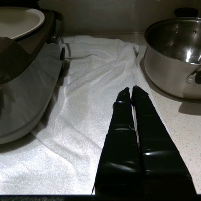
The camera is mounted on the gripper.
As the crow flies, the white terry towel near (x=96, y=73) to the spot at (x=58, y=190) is 31.6 cm.
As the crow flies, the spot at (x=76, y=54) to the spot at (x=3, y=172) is 39.4 cm.
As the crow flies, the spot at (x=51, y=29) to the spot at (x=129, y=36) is 30.4 cm.
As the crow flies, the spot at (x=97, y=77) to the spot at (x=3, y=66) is 27.4 cm.
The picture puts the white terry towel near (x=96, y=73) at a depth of 51.5 cm.
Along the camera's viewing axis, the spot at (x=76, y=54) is 60.1 cm out.
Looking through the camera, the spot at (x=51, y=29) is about 38.2 cm away.
